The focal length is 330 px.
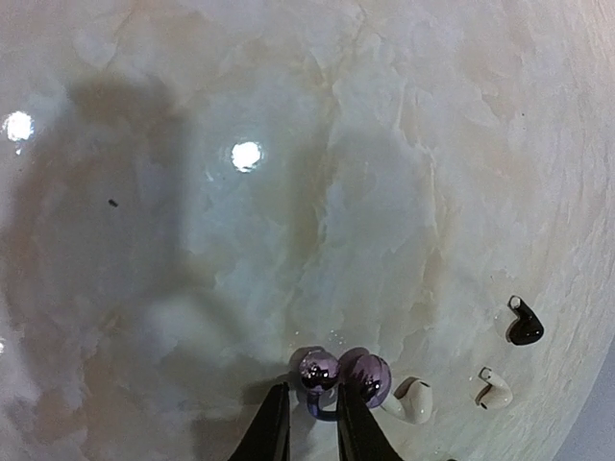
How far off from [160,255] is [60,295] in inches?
1.22

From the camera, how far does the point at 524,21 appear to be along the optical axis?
0.110 metres

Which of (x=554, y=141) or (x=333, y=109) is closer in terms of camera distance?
(x=333, y=109)

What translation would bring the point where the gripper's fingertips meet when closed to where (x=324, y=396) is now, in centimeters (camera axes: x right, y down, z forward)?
(0.4, 0.3, 0.6)

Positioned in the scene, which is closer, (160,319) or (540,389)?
(160,319)

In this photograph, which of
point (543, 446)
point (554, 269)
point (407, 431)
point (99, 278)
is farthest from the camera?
point (543, 446)

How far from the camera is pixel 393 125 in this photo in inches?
3.67

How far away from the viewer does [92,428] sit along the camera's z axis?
75mm

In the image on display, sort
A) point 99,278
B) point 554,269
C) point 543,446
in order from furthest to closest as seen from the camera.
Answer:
point 543,446 → point 554,269 → point 99,278

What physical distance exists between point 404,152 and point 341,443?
0.090 metres

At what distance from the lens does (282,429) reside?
0.071 metres

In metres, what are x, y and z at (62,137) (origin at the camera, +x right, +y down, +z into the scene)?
(-0.059, -0.022, 0.061)

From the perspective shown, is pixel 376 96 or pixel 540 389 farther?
pixel 540 389

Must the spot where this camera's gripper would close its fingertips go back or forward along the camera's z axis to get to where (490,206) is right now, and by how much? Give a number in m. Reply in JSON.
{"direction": "forward", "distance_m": 0.023}

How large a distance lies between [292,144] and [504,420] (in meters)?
0.220

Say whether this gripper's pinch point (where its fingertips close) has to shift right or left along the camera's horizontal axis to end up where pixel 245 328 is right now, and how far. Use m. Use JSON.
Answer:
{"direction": "left", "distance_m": 0.019}

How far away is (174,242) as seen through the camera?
7.7 cm

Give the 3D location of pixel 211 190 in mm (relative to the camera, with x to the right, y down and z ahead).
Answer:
(-24, -9, 78)

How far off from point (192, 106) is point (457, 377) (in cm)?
15.1

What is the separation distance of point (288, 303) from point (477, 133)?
9.0cm

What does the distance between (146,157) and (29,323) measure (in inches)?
2.26

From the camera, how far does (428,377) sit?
0.400 ft

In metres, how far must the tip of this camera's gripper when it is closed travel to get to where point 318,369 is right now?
0.010

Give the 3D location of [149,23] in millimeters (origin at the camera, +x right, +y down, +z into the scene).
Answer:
(-39, -51, 63)

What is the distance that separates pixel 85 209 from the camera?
67 mm

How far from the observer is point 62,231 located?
0.214 ft

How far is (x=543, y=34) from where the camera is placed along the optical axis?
0.117 meters
